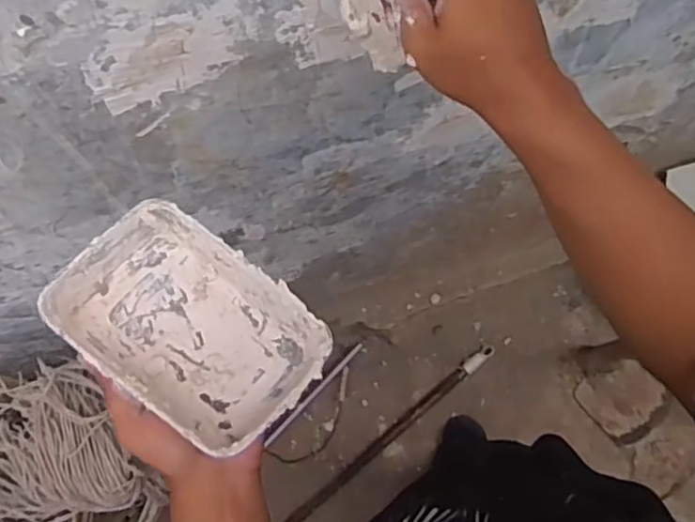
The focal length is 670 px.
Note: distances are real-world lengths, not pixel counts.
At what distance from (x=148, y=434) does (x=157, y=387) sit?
3.3cm

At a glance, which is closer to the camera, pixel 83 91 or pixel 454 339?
pixel 83 91

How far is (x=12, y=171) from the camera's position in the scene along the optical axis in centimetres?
59.3

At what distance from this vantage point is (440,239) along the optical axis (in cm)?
120.2

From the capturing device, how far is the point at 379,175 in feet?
2.851

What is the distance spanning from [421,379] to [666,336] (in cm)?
117.2

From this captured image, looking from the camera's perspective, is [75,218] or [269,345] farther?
[75,218]

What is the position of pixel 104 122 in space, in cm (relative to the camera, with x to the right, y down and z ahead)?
(-20.8, -11.9, 57.7)

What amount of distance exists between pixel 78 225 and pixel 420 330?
0.982m

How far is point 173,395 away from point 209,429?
3.5 cm

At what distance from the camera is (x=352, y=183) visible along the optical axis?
0.865 m

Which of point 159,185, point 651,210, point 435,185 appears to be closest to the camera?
point 651,210

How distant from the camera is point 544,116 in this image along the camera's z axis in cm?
40.3

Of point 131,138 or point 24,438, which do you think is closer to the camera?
point 131,138

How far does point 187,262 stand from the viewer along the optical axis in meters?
0.492

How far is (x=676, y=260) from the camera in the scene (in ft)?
1.343

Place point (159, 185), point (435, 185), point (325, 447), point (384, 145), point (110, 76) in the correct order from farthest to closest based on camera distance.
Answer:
point (325, 447), point (435, 185), point (384, 145), point (159, 185), point (110, 76)

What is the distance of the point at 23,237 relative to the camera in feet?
2.336

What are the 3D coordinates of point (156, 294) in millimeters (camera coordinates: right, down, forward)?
(-137, 24, 481)

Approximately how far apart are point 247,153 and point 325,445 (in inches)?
38.83

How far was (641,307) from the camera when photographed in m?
0.436

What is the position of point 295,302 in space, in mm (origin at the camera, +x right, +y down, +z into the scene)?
(-36, 29, 462)

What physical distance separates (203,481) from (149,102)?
32.0 cm
